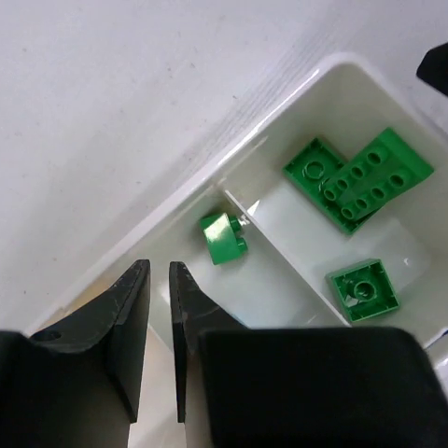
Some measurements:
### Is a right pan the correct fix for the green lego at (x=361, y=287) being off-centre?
Yes

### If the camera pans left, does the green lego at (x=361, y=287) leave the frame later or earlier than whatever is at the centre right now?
Earlier

